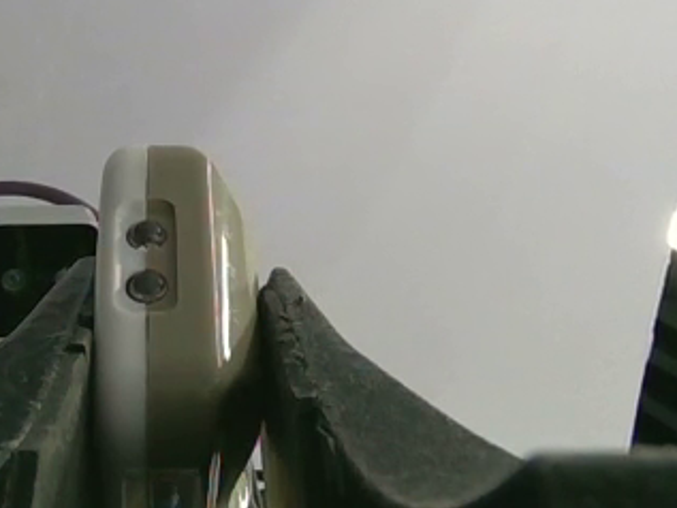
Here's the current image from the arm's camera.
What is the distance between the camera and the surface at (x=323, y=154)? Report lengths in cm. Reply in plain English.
Measured from the camera, the surface at (x=323, y=154) is 79.7 centimeters away.
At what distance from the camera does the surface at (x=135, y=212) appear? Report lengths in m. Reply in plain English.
Measured from the camera, the surface at (x=135, y=212) is 0.118 meters away.
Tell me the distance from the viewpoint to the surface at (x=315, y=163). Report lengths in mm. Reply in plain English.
The distance between the lens and the surface at (x=315, y=163) is 795 millimeters.
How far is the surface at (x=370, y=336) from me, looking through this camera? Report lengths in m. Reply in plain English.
The depth of the surface at (x=370, y=336) is 0.872 meters.
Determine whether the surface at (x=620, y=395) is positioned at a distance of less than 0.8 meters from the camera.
No.
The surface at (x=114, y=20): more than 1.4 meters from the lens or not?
No.
